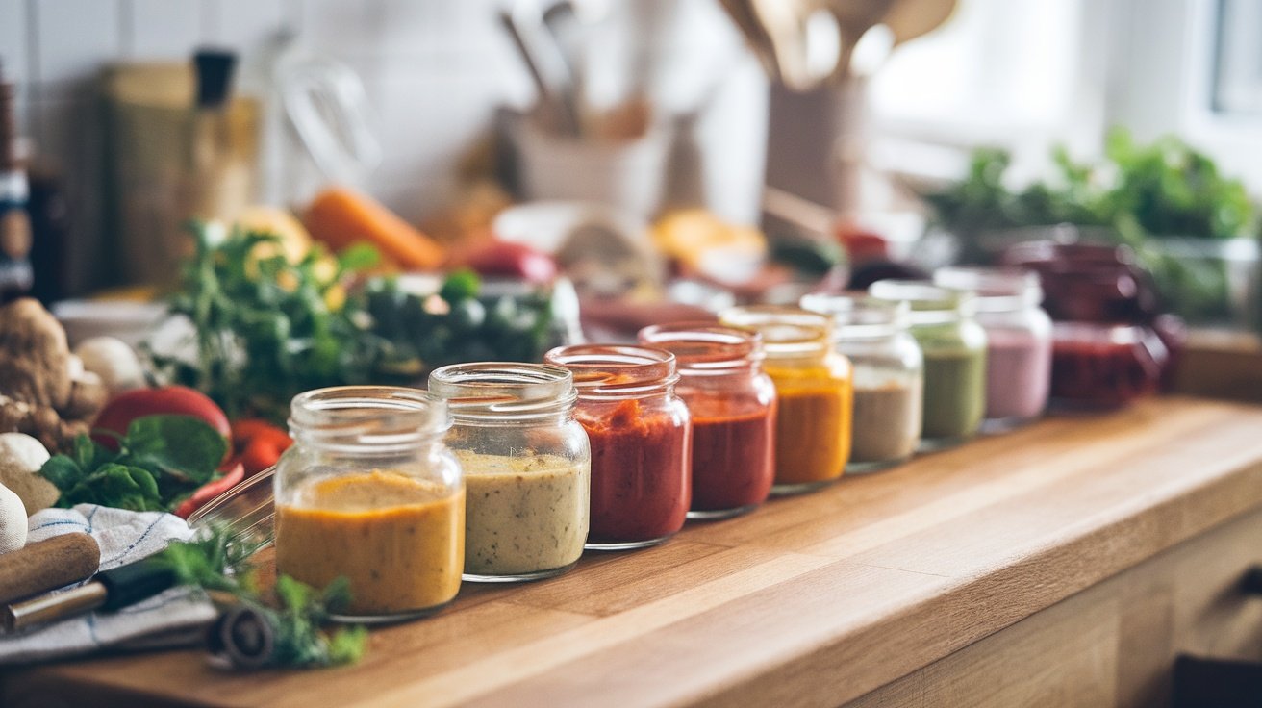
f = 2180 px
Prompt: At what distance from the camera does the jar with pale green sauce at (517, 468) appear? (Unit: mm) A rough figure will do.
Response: 892

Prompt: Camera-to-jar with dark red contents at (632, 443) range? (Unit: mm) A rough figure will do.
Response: 937

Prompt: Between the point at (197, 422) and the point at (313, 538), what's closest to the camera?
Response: point at (313, 538)

